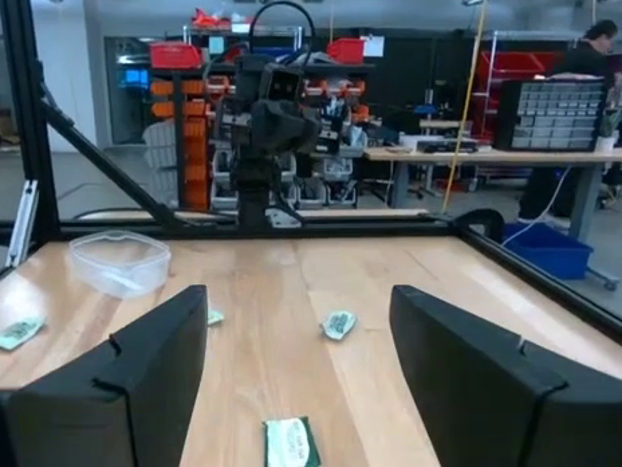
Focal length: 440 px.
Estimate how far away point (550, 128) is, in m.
2.325
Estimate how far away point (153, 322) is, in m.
0.082
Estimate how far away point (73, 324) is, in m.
0.485
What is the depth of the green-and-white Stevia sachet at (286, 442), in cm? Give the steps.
Real size: about 3.6 cm
Opposite edges: (266, 443), (314, 441)
Apparent size = sqrt((314 - 266)^2 + (443 - 441)^2) = 48 px
Depth = focal length * real size / apparent size = 440 * 3.6 / 48 = 33.0 cm
